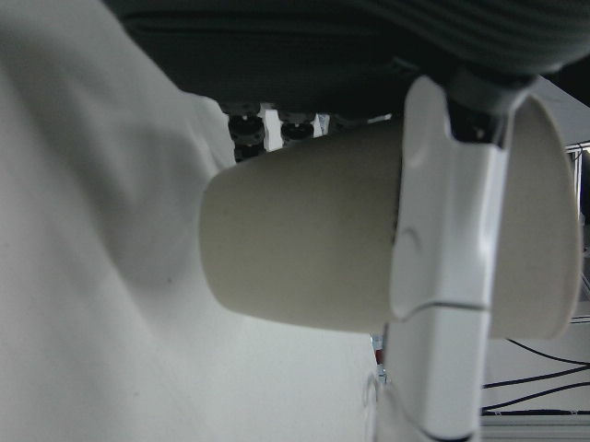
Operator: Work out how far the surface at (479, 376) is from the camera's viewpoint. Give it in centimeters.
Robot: 7.3 centimeters or so.
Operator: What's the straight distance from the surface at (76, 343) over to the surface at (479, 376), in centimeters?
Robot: Roughly 11.3 centimeters.
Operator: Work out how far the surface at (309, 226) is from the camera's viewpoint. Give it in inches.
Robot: It's 4.4 inches away.
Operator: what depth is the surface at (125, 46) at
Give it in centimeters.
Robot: 17.2 centimeters, roughly.
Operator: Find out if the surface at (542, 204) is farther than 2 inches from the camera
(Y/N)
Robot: Y.
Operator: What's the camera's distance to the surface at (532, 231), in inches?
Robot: It's about 3.7 inches away.
